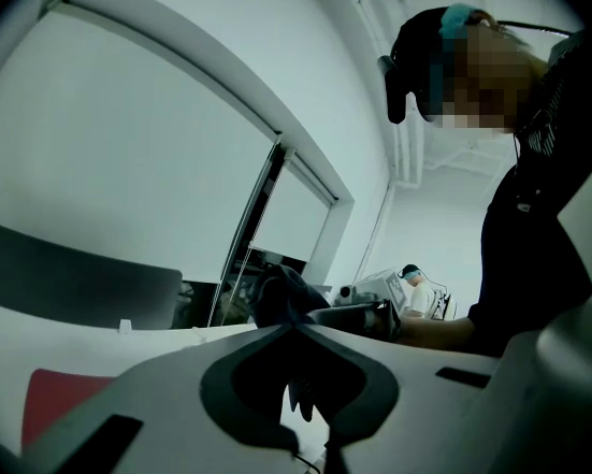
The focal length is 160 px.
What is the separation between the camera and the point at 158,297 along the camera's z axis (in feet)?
1.272

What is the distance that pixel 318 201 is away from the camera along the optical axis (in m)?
1.316

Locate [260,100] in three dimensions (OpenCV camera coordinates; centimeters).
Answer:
(-15.2, -61.2, 60.2)

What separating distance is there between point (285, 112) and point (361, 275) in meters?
2.226

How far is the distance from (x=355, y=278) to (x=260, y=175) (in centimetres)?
196.8

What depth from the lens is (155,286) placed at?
376 mm

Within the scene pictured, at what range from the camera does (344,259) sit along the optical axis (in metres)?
1.558

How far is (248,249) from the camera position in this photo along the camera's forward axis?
36.30 inches

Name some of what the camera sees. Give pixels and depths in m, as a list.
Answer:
- cloth (283, 291): 0.164 m

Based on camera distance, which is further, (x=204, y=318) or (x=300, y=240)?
(x=300, y=240)

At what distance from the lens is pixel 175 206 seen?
0.533 metres

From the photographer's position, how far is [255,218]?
0.924m

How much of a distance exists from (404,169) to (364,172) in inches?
43.43

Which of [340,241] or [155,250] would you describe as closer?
[155,250]

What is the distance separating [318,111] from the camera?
76.6cm

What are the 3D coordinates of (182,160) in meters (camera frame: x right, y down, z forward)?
(-0.423, -0.293, 0.507)

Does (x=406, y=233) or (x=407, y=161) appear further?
(x=406, y=233)

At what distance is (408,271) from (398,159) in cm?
147.6
